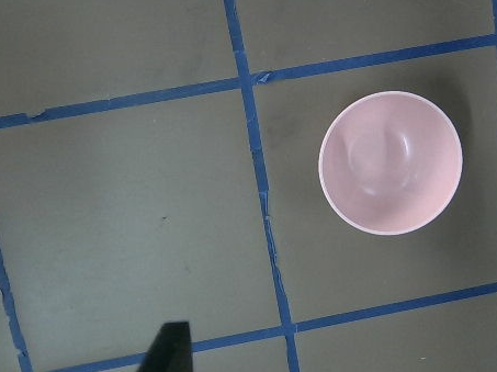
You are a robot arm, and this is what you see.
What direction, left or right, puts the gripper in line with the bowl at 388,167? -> For the bowl at 388,167, it's right.
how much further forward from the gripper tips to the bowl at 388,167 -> About 0.310 m, forward only.
